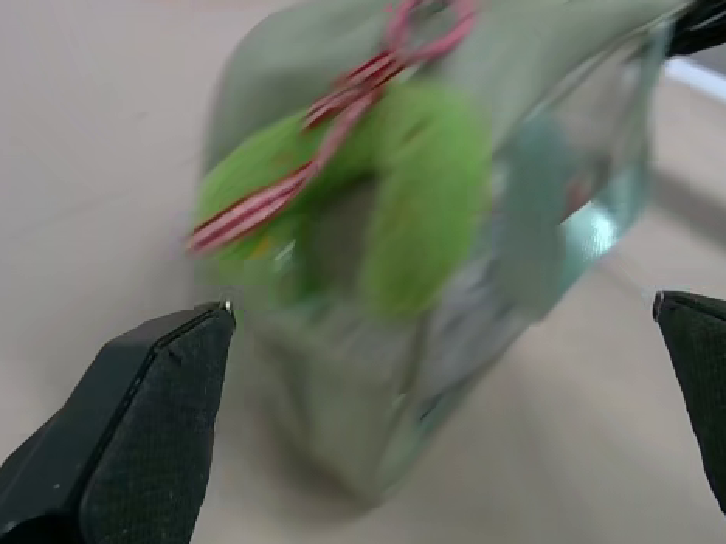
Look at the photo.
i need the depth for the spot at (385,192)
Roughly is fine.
Looks like 5 inches.
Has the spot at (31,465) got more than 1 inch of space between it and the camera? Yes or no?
yes
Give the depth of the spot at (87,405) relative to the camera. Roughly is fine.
Close to 3 inches.
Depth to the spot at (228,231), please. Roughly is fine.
Roughly 6 inches.
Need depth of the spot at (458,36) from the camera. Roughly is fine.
6 inches.
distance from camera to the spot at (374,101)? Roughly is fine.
5 inches from the camera.
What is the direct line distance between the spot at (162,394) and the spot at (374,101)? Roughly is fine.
Just about 3 inches.
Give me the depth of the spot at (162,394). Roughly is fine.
That's 3 inches.
